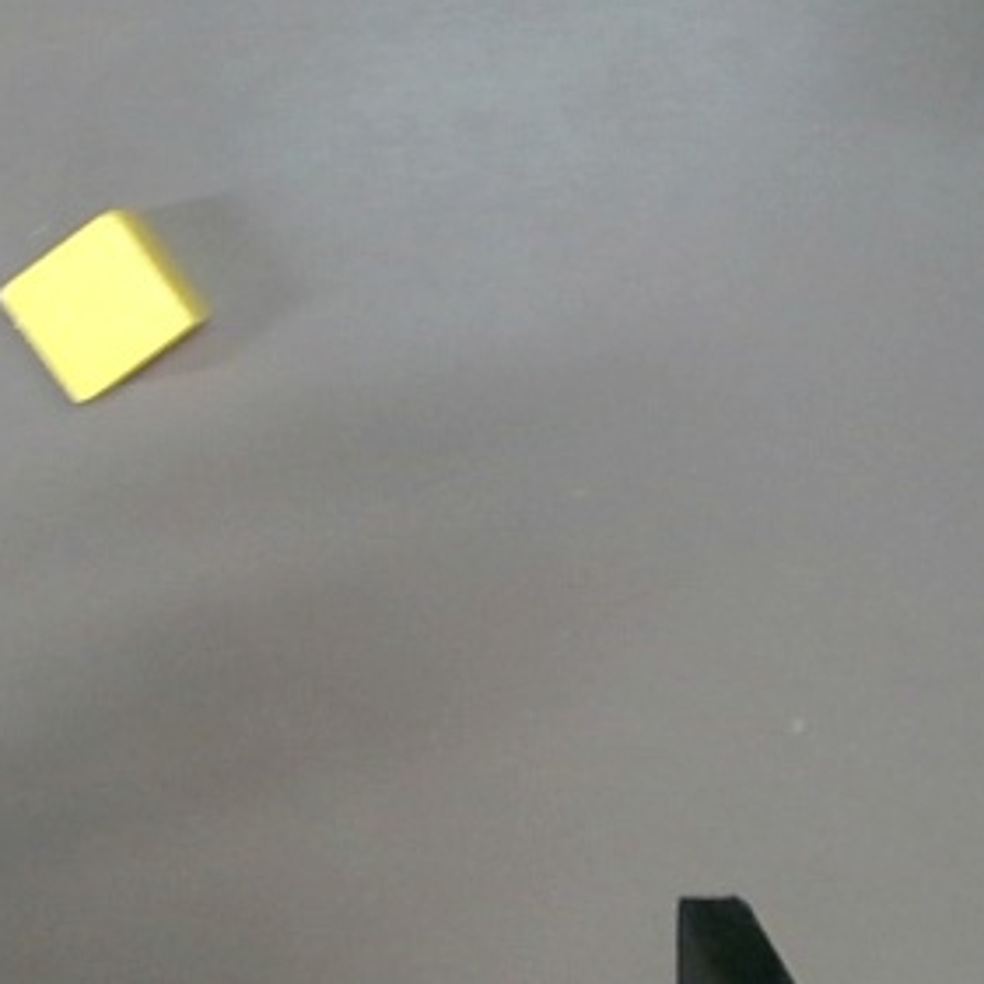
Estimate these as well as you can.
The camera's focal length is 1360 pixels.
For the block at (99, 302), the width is two inches.
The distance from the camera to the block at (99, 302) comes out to nineteen inches.
